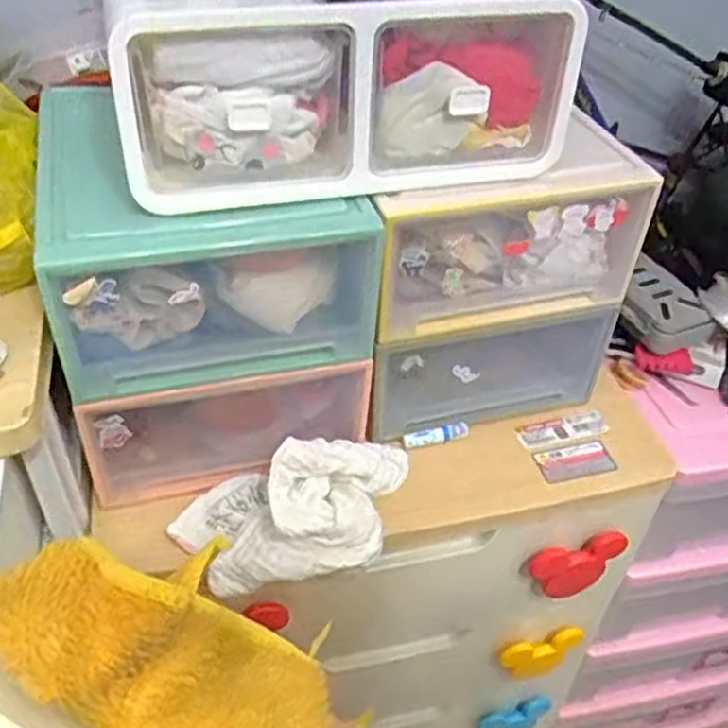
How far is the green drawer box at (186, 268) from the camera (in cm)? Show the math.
Edge pixels: (34, 246), (382, 246)
True span ≈ 30.0 cm
Span in the image = 382 - 34 = 348 px
Focal length ≈ 750 px
Distance = focal length · true span / span in the image = 750 · 30.0 / 348 = 64.7 cm
